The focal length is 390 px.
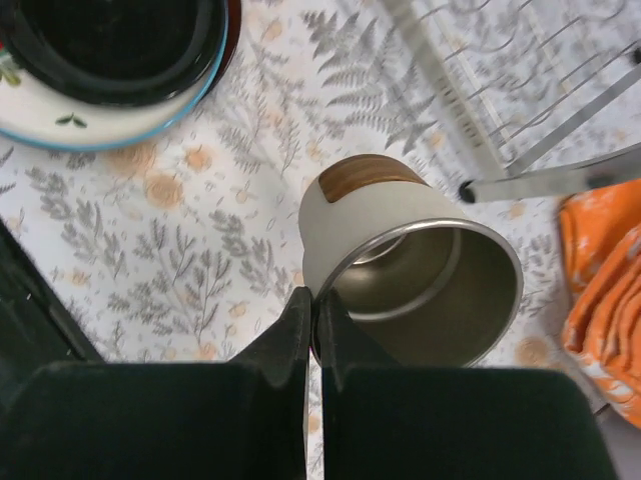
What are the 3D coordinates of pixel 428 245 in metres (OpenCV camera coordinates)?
(0.050, 0.001, 0.183)

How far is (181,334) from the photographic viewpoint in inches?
13.31

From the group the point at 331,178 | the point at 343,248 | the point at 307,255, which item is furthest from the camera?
the point at 331,178

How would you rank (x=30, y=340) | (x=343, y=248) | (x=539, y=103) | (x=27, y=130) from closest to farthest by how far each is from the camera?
(x=343, y=248)
(x=27, y=130)
(x=30, y=340)
(x=539, y=103)

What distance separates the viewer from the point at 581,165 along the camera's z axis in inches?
10.37

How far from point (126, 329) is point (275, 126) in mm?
215

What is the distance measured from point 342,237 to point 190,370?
0.332ft

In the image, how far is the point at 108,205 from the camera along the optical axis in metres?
0.319

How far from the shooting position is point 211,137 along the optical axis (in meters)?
0.335

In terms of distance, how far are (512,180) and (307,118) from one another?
18.1cm

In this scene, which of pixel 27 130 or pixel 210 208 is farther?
pixel 210 208

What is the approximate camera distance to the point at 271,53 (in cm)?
34.2

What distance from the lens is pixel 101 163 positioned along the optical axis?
1.037 ft

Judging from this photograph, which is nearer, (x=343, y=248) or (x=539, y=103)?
(x=343, y=248)

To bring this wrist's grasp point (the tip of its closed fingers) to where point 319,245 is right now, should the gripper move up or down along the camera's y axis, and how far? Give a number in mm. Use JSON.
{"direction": "up", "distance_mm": 19}

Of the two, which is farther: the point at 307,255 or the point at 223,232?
the point at 223,232

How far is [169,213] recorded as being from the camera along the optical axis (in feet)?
1.084

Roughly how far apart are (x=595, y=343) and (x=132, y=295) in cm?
42.1

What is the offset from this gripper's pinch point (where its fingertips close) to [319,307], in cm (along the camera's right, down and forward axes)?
(0.1, 0.0, -2.9)

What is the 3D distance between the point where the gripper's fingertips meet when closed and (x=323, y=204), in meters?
0.039

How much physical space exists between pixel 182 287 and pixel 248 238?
2.76 inches

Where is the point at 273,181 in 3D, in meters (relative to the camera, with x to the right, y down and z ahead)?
(-0.042, -0.056, 0.349)

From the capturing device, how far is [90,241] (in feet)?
1.042

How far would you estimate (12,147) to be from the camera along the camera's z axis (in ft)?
0.988

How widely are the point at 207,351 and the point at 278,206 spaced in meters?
0.142

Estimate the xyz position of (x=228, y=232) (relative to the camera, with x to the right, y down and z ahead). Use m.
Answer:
(-0.080, -0.010, 0.342)

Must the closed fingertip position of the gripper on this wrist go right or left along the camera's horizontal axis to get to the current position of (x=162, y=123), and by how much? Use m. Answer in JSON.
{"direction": "left", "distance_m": 0.111}
